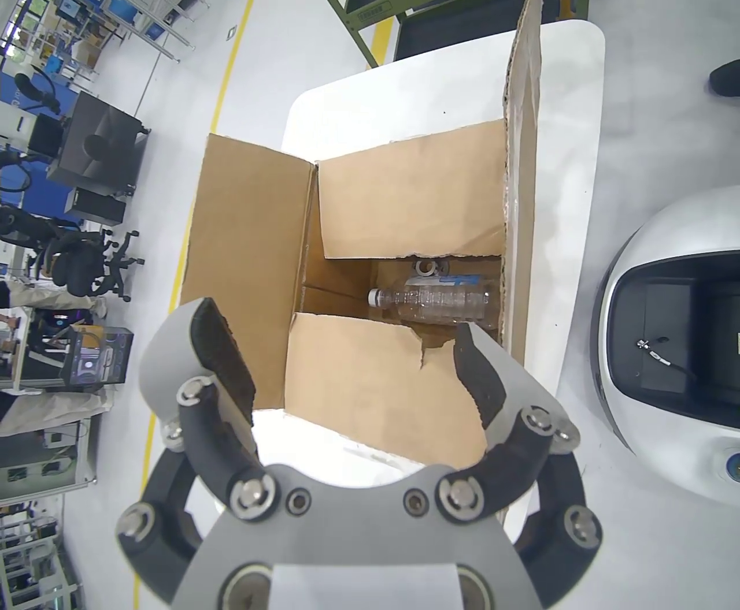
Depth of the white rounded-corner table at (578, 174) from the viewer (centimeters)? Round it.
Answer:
33 centimeters.
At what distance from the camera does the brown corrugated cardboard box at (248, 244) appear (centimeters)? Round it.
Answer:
31 centimeters.
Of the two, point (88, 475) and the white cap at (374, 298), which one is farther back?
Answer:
Point (88, 475).
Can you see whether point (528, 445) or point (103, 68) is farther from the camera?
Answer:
Point (103, 68).
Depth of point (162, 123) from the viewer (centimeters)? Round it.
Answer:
259 centimeters.
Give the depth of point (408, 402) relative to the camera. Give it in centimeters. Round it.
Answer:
24 centimeters.
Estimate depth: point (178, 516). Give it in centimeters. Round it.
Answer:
7 centimeters.
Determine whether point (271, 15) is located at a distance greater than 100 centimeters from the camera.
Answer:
Yes.
